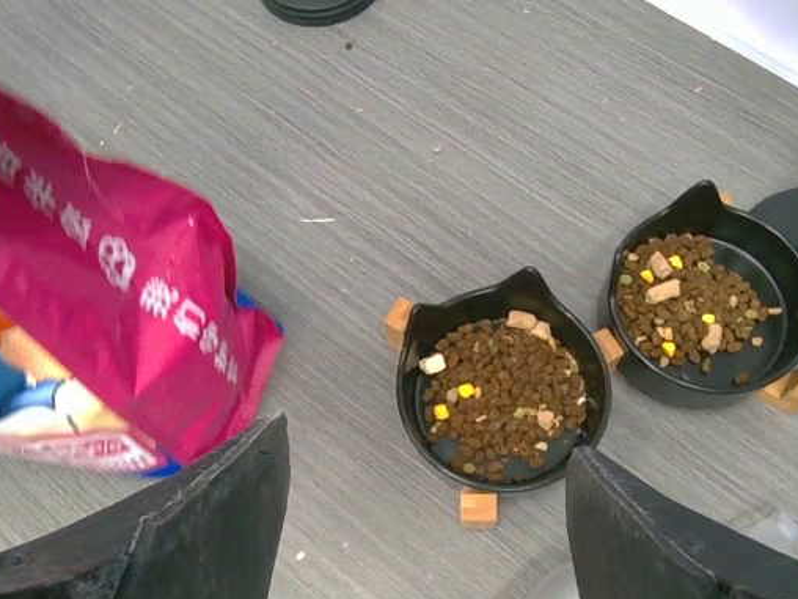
### From this vantage point, how far off is the kibble seen at (506, 392) (meters)? A rough figure will do.
0.41 m

### How wide does the hand have to open to take the kibble seen at (506, 392) (meters)? A rough figure will do.
0.10 m

### Give me the direct distance from the kibble seen at (506, 392) to the small black bowl seen at (751, 247). Use meters. A rough figure will do.
0.19 m

